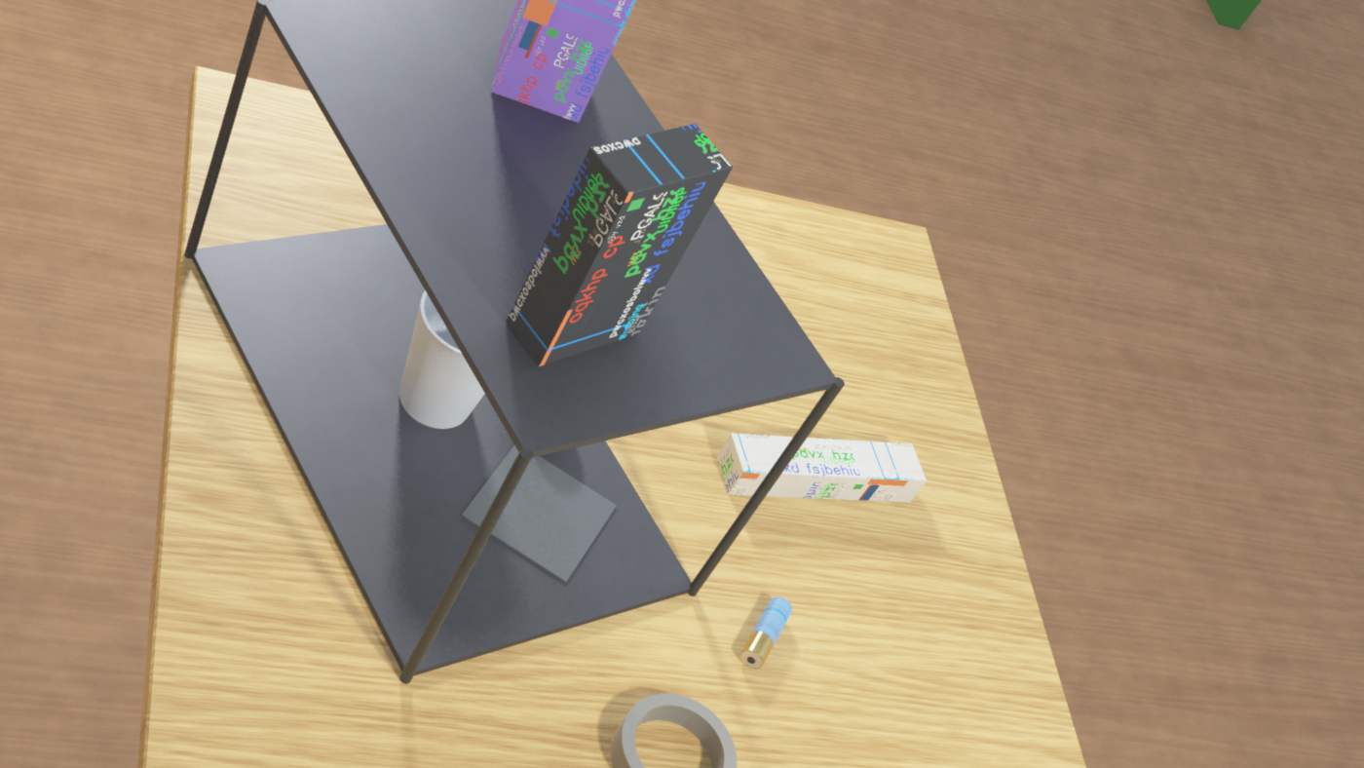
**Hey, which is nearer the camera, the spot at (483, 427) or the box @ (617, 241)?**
the box @ (617, 241)

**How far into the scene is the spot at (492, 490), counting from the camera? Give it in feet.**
5.0 feet

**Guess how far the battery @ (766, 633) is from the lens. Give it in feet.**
5.0 feet

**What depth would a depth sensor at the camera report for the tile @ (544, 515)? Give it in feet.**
5.0 feet

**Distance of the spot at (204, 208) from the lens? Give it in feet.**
5.0 feet

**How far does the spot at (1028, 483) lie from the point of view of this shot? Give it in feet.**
10.0 feet

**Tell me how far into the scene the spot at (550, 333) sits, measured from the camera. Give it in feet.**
4.0 feet

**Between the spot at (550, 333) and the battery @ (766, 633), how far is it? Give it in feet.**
1.4 feet

